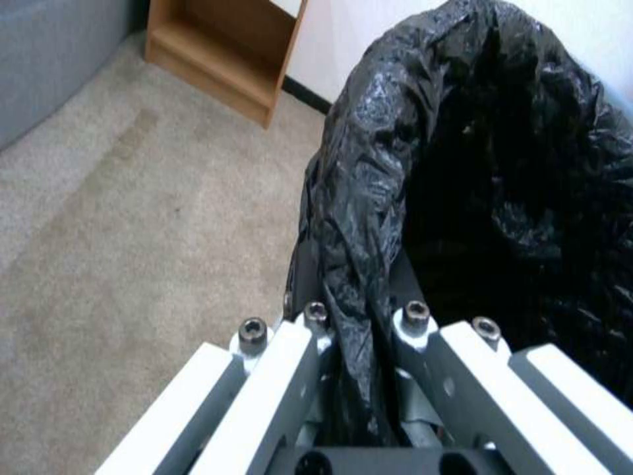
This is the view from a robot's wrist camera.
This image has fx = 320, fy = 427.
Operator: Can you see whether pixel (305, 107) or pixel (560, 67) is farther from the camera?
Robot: Pixel (305, 107)
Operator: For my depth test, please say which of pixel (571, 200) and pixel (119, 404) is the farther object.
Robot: Pixel (119, 404)
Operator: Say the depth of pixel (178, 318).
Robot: Around 53.4 cm
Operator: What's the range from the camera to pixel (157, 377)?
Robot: Around 46.9 cm
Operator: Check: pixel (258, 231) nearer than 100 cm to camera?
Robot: Yes
